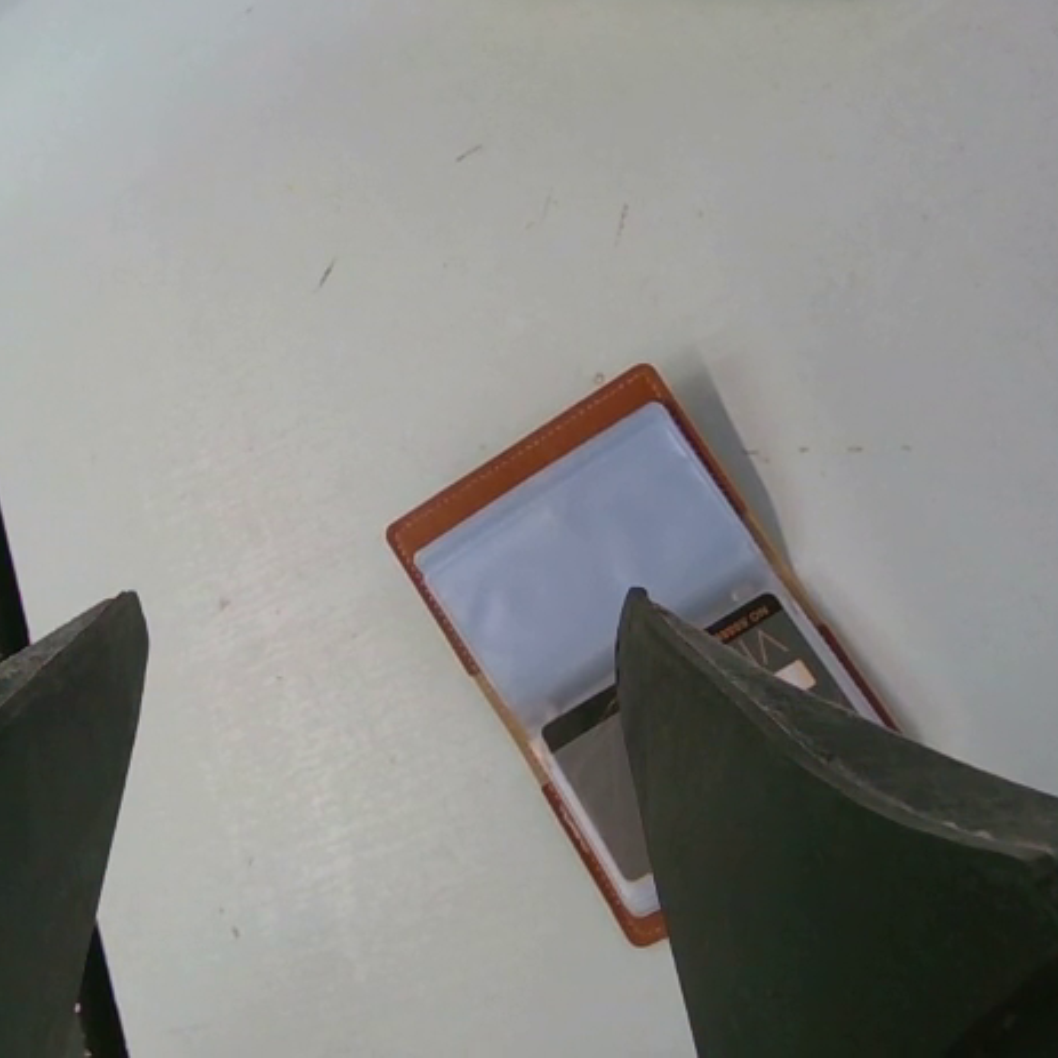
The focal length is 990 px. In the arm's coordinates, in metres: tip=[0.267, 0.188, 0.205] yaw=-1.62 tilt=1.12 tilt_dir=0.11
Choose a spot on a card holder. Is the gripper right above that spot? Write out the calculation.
Card holder: at (604, 510)
Spot straight below the gripper: (555, 672)
Gap right in the image ≈ 0.019 m
Gap up in the image ≈ 0.051 m
Image right, in the arm's axes = (cos(yaw), sin(yaw)) = (cos(-1.62), sin(-1.62)) = (-0.049, -0.999)
Image up, in the arm's axes = (-sin(yaw), cos(yaw)) = (0.999, -0.049)
Move = gap right · image right + gap up · image up = 0.019 · (-0.049, -0.999) + 0.051 · (0.999, -0.049) = (0.050, -0.021) m
Target = tip + move = (0.267, 0.188) + (0.050, -0.021) = (0.317, 0.167) m
Length of the move = √(0.050² + (-0.021)²) = 0.054 m
Lined up (within 0.02 m)? 0.054 ≥ 0.02, so no
